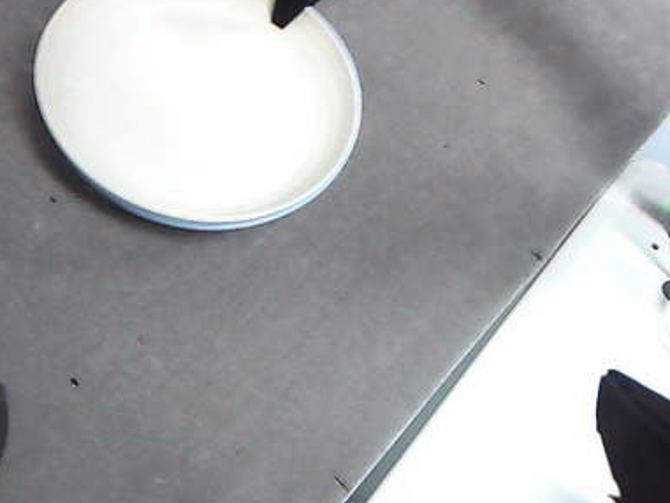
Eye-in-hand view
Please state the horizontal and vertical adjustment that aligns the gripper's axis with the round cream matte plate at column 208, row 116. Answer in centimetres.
It's 6.8 cm left and 6.5 cm down.
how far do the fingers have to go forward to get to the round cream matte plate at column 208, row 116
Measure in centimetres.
About 43.1 cm, forward only.
